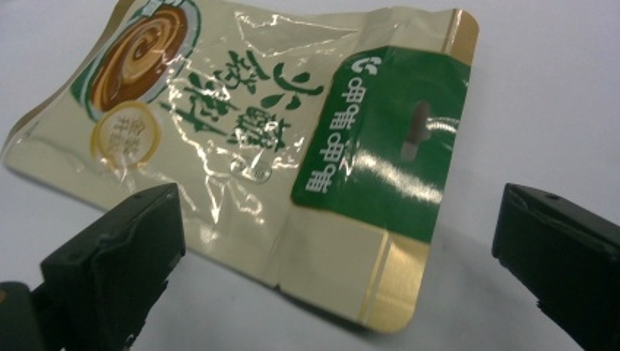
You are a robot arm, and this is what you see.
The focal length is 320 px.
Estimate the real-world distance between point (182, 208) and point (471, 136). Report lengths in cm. 11.5 centimetres
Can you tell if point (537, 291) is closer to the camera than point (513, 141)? yes
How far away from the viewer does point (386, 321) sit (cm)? 8.5 centimetres
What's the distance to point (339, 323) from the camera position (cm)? 9.9 centimetres
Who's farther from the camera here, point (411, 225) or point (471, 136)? point (471, 136)
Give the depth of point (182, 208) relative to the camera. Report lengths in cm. 11.7 centimetres
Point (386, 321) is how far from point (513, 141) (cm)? 8.8 centimetres
